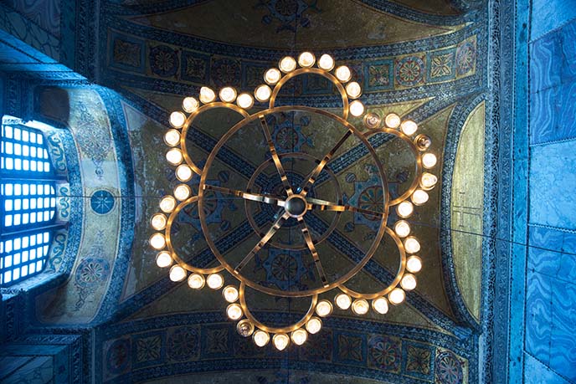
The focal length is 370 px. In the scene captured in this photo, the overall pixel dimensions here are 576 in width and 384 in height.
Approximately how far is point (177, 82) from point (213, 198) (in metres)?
2.13

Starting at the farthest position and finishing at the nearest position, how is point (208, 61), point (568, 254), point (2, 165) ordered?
point (208, 61), point (2, 165), point (568, 254)

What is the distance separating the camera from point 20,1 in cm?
387

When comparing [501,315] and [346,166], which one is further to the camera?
[346,166]

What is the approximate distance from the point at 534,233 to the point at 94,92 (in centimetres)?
638

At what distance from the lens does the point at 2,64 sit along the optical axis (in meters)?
4.46

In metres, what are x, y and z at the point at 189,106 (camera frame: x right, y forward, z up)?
(-0.98, 3.64, 0.85)

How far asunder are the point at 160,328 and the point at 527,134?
641 centimetres

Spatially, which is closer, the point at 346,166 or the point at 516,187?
the point at 516,187

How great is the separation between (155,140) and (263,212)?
236 cm

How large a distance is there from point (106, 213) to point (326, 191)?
3.97 m

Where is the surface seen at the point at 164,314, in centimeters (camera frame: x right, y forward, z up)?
(-222, 659, -221)

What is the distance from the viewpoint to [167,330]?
658 centimetres

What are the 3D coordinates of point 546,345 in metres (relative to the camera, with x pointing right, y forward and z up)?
(3.08, 4.38, -1.83)

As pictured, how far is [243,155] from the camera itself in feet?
23.0

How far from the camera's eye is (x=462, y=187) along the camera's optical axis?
237 inches

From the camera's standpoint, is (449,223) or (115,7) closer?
(115,7)

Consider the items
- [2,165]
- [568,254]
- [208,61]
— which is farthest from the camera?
[208,61]

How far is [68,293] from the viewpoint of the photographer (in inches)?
238

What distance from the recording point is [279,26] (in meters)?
6.27

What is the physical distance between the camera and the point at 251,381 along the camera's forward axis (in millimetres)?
6812

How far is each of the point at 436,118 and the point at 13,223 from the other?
6.70m

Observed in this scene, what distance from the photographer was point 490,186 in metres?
5.11
